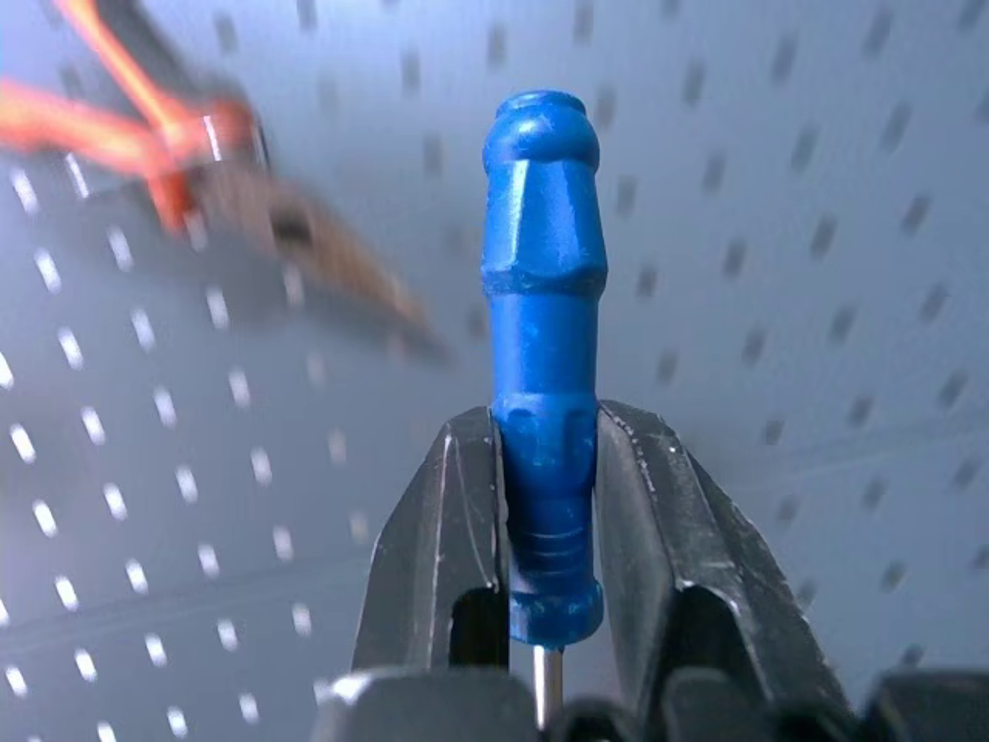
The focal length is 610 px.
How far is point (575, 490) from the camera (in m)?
0.096
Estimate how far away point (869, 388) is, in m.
0.199
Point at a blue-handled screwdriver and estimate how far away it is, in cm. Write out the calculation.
Location: (541, 309)
Edge pixels: (544, 91), (544, 646)
Span in pixels = 646 - 91 = 555 px
Actual span ≈ 8.9 cm
Distance = focal length · actual span / span in pixels = 610 · 8.9 / 555 = 9.8 cm
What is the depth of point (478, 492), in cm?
7.4
